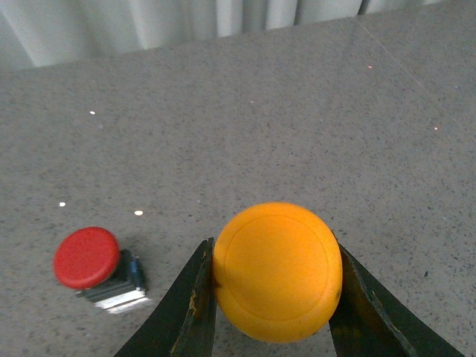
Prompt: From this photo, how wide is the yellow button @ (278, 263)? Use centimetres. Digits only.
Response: 3.5

